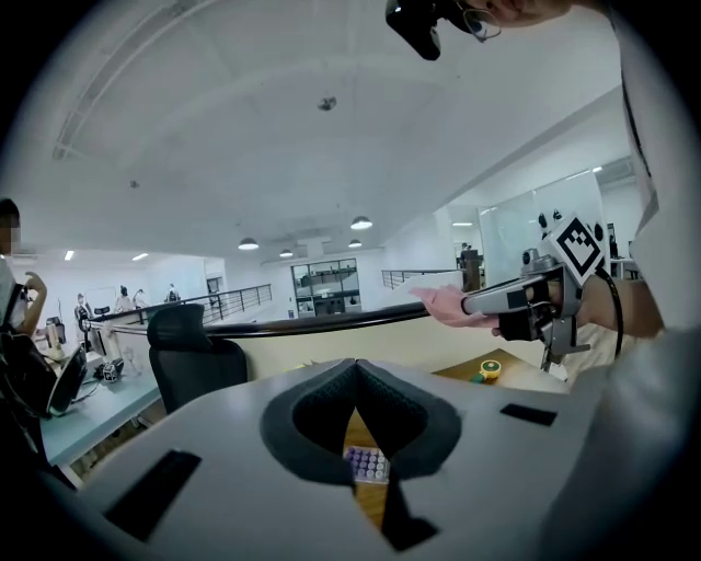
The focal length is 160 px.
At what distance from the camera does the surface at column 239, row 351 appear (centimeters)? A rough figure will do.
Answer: 48
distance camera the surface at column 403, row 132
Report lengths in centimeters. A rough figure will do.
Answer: 222
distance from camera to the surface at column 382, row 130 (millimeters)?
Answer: 2208
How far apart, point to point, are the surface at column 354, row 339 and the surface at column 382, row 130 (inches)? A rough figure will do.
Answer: 126
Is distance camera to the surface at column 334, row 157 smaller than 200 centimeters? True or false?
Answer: False.
